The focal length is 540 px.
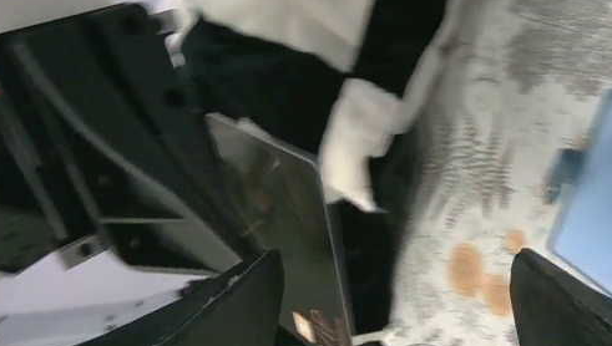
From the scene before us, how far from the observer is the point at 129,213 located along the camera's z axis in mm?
230

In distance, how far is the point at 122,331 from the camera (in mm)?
93

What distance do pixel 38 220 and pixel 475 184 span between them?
0.916 ft

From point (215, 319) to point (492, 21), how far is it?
355 millimetres

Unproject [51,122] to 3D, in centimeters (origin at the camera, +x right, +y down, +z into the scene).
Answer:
(-9.5, -1.9, 22.5)

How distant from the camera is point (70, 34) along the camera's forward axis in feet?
0.716

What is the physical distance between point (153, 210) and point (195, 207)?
1.13 inches

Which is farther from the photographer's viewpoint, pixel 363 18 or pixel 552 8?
pixel 363 18

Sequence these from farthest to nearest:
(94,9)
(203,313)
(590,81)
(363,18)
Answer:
(363,18)
(590,81)
(94,9)
(203,313)

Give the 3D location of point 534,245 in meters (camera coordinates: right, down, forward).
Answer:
(0.147, 0.047, 0.328)

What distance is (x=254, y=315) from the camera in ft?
0.400

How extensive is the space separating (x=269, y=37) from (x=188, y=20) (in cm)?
8.0

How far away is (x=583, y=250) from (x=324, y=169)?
0.190 metres

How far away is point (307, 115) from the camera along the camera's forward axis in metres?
0.402

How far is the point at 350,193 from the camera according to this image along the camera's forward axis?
39.9 centimetres

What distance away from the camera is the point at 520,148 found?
348 millimetres

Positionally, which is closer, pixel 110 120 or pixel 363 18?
pixel 110 120

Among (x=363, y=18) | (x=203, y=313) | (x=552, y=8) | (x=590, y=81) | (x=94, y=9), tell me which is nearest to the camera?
(x=203, y=313)

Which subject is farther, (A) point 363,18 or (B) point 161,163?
(A) point 363,18

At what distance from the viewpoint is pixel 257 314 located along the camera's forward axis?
12.3cm

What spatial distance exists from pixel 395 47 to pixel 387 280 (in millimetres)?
205

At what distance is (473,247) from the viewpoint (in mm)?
385

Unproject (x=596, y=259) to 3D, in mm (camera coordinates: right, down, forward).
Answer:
(160, 48, 275)
